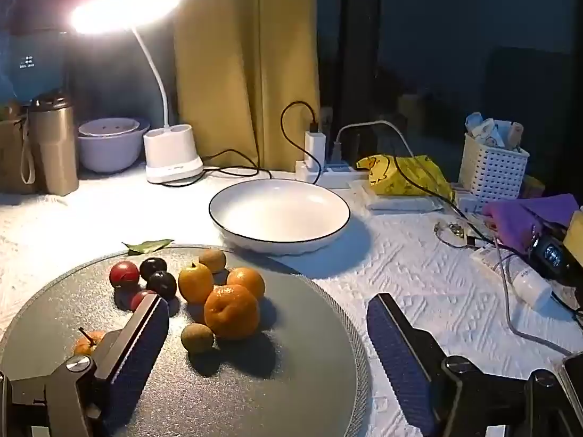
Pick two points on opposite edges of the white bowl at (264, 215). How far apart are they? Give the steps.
Physical size ≈ 17.2 cm
Edge pixels: (211, 216), (349, 216)
Apparent size = 349 − 211 = 138 px
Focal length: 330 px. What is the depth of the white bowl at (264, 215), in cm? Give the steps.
Distance = focal length × physical size ÷ apparent size = 330 × 17.2 ÷ 138 = 41.1 cm
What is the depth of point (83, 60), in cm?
56.4
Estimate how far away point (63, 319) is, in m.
0.247
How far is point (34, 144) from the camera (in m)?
0.419
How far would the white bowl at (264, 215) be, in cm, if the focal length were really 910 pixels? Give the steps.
Distance = focal length × physical size ÷ apparent size = 910 × 17.2 ÷ 138 = 113.4 cm
